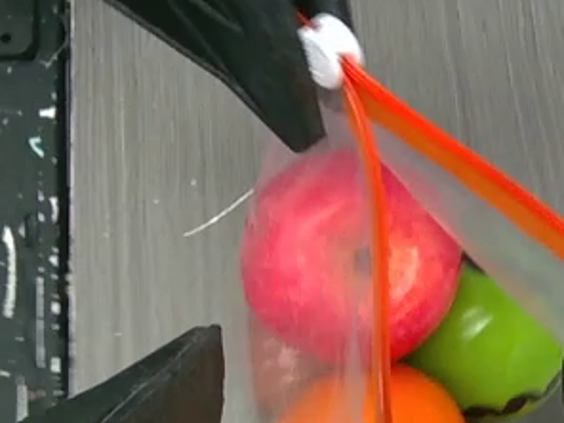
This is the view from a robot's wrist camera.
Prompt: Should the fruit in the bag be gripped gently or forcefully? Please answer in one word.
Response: Gently

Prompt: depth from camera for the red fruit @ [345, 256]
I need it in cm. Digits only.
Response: 24.5

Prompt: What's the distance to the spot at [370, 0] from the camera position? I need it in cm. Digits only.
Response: 46.2

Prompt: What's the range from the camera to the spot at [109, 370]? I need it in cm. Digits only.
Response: 41.4

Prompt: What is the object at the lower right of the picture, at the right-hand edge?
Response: It is a round, shiny green fruit that resembles an apple.

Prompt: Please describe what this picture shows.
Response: The picture shows a clear plastic bag with an orange-red zip closure and a white slider, holding colourful round fruit on a grey surface, with black gripper fingers close to it.

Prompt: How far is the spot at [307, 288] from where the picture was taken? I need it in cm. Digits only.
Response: 25.5

